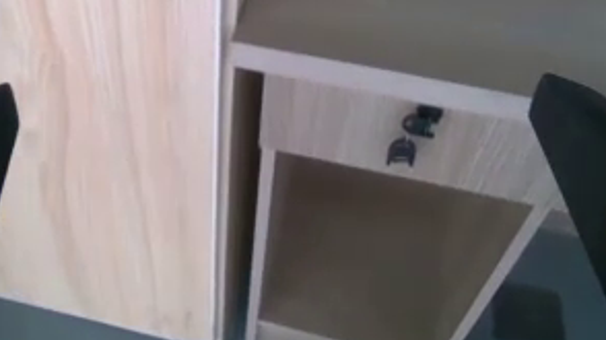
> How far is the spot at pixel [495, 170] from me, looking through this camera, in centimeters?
65.3
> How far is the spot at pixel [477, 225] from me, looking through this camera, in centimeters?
94.6
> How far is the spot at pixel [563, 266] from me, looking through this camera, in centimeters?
128.1
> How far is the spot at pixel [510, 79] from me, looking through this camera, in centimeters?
57.2
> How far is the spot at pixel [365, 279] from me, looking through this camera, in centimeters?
111.6
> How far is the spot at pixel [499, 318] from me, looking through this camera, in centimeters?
121.6
